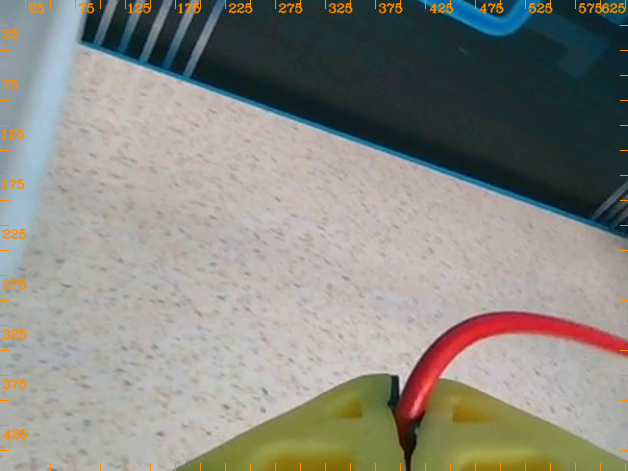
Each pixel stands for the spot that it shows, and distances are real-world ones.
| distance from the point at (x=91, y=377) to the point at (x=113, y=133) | 185 mm |
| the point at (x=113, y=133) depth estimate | 473 mm |
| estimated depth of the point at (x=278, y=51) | 562 mm |
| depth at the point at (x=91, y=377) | 359 mm |
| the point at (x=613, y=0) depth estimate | 540 mm |
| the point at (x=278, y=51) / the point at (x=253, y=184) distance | 132 mm |
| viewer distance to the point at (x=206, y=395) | 382 mm |
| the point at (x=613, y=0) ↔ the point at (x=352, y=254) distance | 326 mm |
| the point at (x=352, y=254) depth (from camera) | 510 mm |
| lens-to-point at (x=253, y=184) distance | 508 mm |
